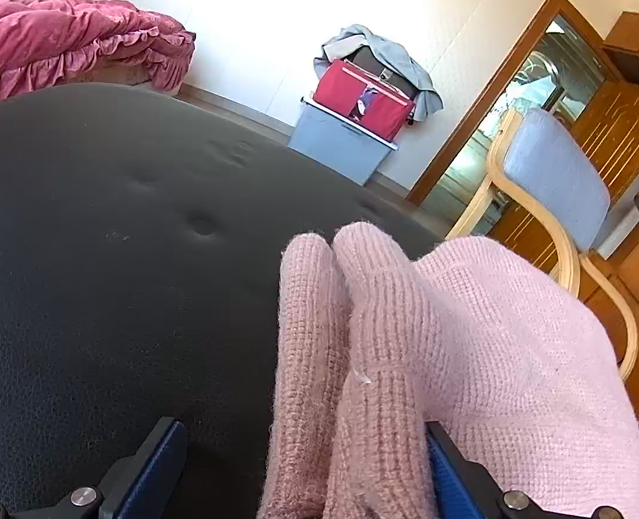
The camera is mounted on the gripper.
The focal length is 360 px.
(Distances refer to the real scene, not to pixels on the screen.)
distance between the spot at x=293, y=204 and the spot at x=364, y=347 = 18.3cm.
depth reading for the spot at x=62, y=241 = 14.7cm.
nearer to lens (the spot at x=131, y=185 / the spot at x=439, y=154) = The spot at x=131, y=185.
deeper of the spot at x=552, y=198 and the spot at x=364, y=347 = The spot at x=552, y=198.
